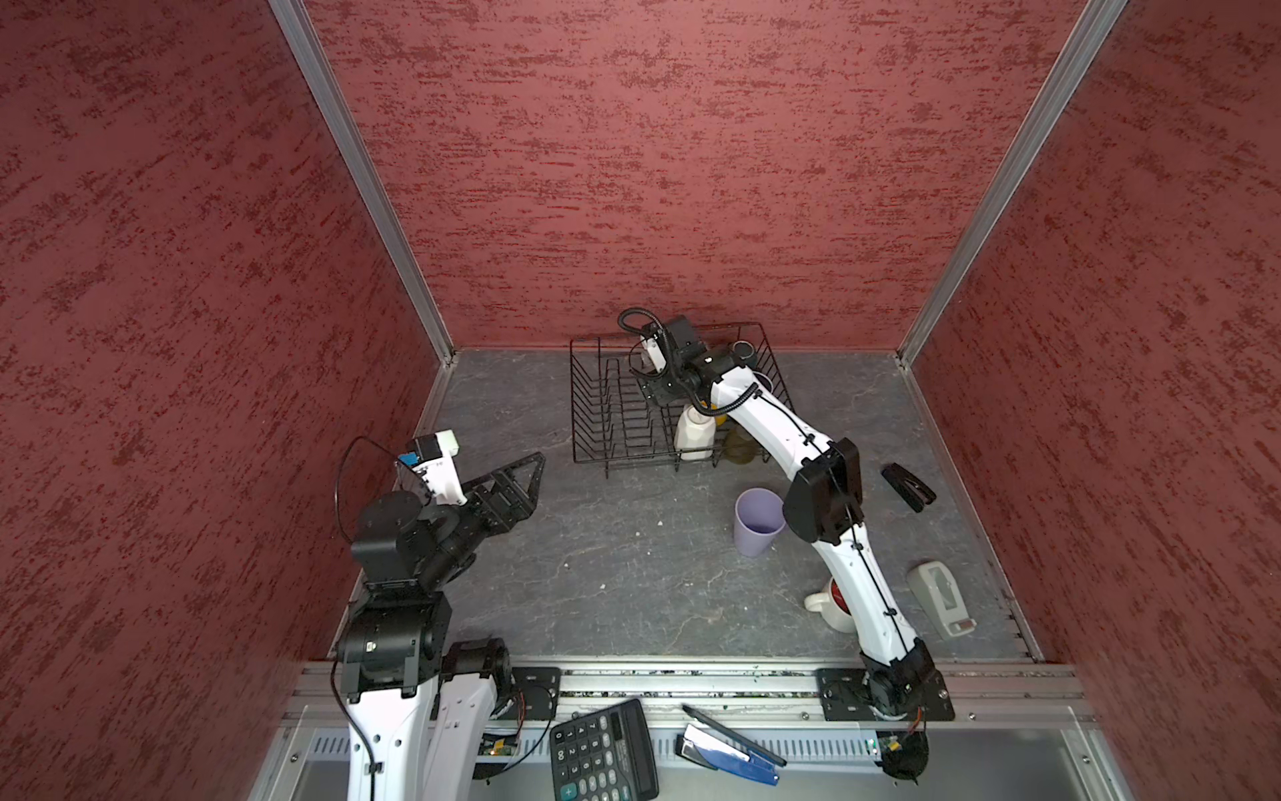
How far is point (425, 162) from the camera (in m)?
0.903
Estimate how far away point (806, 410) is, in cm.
116.2
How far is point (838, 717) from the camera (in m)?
0.734
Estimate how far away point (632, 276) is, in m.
1.094
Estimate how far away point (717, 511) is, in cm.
95.7
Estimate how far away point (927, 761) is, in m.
0.709
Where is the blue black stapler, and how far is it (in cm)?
(702, 741), 69.8 cm
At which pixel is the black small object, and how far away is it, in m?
(917, 496), 0.966 m
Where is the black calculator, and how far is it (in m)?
(606, 753), 0.687 m
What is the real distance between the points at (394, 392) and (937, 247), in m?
1.220
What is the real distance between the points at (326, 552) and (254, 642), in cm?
16.8
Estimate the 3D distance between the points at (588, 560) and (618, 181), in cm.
71.3
